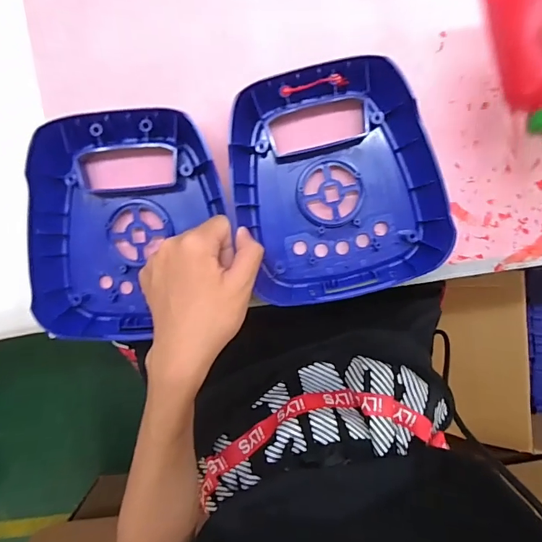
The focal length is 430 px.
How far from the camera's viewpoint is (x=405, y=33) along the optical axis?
0.364 m

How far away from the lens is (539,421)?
1.028 meters

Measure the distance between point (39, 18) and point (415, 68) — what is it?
315mm

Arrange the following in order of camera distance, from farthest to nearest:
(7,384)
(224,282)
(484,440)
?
(7,384) → (484,440) → (224,282)

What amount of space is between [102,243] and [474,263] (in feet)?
1.056

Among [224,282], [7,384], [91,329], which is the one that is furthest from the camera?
[7,384]

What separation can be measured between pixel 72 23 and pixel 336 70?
0.219m

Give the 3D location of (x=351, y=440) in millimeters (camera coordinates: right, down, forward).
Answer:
(83, 175, 445)

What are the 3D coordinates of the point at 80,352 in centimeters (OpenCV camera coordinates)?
(-61.6, 26.5, 139.7)

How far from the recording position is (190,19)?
0.361 m

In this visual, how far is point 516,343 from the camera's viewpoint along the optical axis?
2.689 feet

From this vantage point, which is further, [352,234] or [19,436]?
[19,436]

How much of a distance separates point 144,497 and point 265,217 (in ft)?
0.829

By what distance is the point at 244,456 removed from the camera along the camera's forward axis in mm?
489

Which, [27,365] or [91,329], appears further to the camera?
[27,365]

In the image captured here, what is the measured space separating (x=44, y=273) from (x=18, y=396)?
3.654ft

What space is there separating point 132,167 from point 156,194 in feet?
0.113

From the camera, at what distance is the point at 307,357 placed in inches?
20.41

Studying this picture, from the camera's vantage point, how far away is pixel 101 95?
35.1cm

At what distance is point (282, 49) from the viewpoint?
370mm

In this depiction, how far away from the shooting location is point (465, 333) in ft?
2.785

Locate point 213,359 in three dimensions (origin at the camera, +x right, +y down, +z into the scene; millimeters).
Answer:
(-42, 65, 314)

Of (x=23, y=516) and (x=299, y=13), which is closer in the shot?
(x=299, y=13)
